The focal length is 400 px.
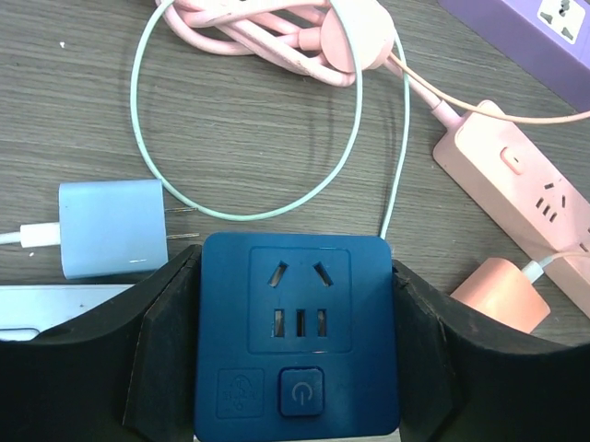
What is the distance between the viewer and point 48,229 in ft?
0.567

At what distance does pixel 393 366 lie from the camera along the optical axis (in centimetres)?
11.3

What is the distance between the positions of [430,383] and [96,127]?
0.193 metres

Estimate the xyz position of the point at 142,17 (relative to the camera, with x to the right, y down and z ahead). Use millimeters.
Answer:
(-84, -112, 220)

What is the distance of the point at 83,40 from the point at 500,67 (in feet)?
0.884

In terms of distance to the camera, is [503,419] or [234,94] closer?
[503,419]

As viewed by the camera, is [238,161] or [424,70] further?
[424,70]

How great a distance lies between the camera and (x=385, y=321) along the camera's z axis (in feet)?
0.383

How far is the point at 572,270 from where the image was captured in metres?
0.236

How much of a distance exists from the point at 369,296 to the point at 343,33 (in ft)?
0.479

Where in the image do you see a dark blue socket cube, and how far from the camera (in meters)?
(296, 331), 0.114 meters

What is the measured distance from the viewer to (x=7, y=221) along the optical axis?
0.187 metres

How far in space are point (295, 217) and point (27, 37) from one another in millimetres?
164

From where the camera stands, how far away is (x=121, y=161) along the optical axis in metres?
0.205

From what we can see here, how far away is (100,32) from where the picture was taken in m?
0.213

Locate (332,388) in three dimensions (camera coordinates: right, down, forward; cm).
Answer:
(1.0, 4.6, 11.0)

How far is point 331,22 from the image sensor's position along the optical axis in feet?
0.670

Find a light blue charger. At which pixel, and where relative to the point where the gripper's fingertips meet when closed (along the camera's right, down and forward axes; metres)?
(111, 228), offset (-0.080, -0.015, 0.022)

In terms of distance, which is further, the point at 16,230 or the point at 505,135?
the point at 505,135
